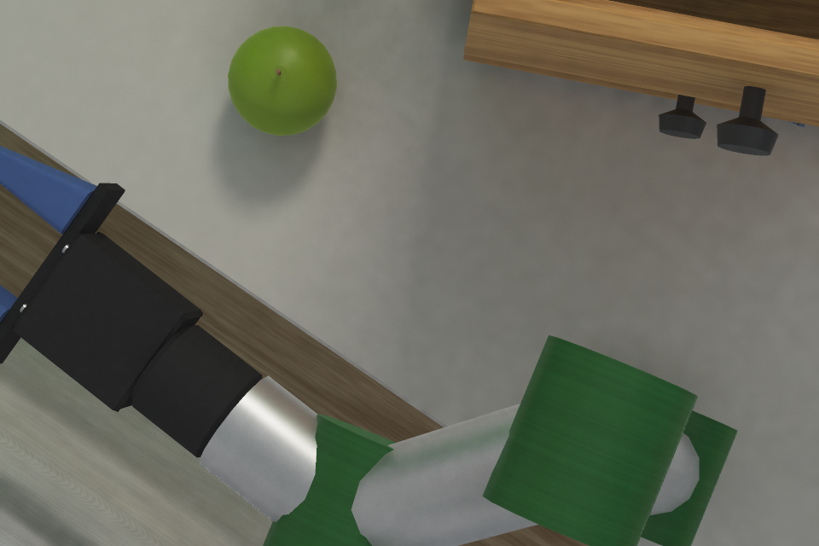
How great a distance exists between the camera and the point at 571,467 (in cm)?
73.5

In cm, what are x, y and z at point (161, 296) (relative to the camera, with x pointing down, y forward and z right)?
(1.1, 84.4, -11.2)

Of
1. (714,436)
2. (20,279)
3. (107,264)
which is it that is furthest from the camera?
(20,279)

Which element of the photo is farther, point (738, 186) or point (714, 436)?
point (738, 186)

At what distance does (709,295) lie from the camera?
1.15 metres

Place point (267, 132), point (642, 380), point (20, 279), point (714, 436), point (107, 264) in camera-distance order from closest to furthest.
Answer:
point (642, 380) → point (107, 264) → point (714, 436) → point (267, 132) → point (20, 279)

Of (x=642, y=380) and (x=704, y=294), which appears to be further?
(x=704, y=294)

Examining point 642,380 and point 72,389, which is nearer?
point 642,380

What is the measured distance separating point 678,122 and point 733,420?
0.641 feet

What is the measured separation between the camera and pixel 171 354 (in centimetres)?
83.7

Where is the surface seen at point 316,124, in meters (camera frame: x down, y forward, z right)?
(-0.089, 1.124, -0.056)

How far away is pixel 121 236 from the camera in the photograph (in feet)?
6.01

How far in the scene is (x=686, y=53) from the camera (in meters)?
0.79

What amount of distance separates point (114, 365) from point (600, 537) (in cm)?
24.4

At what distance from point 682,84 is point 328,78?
0.30m

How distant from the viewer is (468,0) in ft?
3.79

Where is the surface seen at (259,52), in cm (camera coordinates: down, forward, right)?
(-12.9, 109.7, -8.8)

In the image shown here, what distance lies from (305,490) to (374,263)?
0.34 metres

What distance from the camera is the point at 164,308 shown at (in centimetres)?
84.3

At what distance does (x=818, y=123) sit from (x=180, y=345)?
1.533 ft

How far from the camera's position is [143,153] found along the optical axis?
1.15 meters

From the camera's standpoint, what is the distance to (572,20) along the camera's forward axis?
30.89 inches

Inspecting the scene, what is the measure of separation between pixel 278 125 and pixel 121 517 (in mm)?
247
